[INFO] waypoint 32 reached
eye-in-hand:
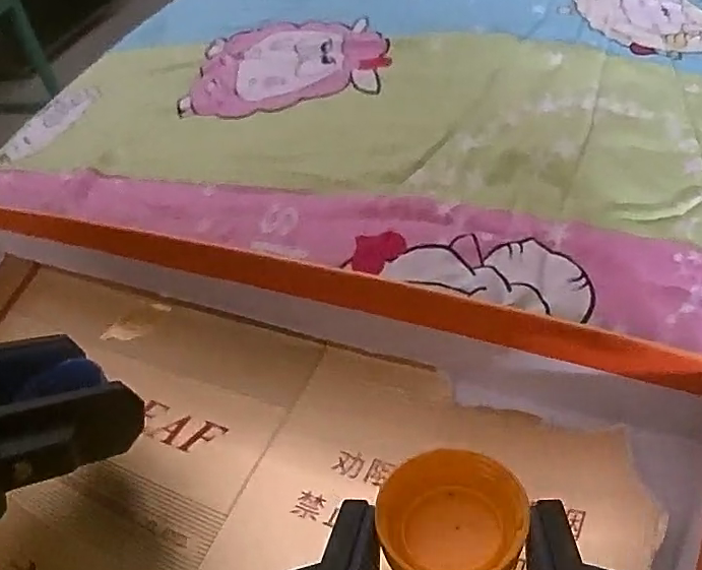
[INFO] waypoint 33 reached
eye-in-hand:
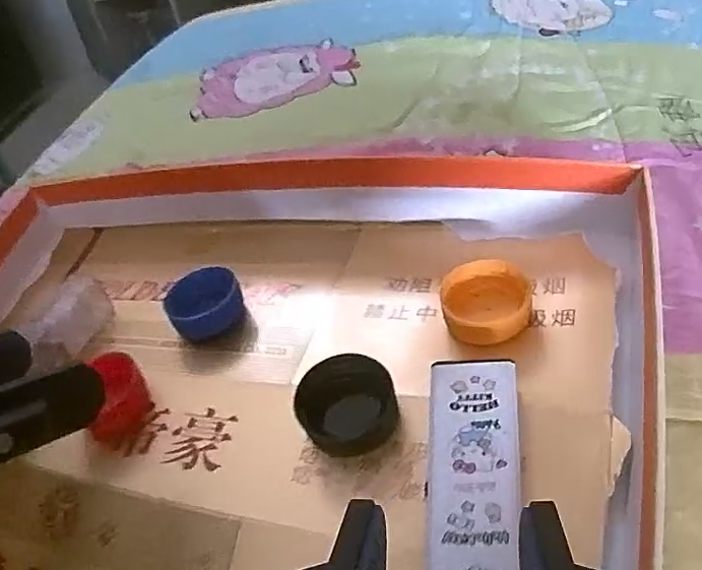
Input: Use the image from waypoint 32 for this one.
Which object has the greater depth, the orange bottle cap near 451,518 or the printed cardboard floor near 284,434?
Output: The printed cardboard floor.
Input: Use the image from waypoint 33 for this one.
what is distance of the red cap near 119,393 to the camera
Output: Approximately 20.5cm.
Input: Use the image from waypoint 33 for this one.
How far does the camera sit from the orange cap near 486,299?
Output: Approximately 20.3cm.
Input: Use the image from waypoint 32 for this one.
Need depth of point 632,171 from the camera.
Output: Approximately 21.5cm.
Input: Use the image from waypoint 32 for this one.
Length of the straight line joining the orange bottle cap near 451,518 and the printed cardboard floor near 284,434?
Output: Approximately 6.3cm.
